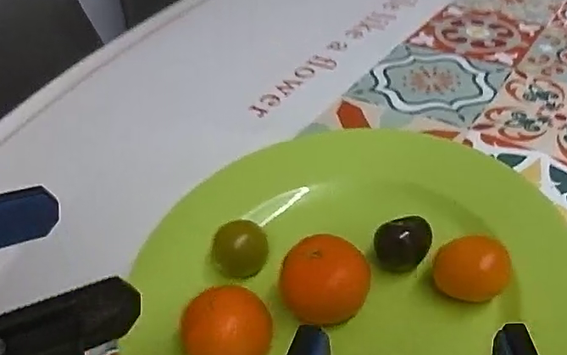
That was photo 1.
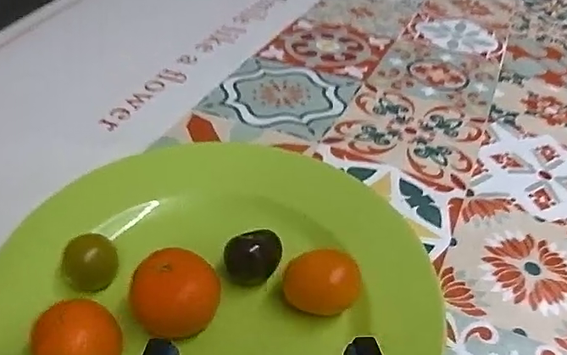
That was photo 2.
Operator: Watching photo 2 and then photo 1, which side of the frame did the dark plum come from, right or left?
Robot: left
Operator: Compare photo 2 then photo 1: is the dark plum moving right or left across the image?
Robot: right
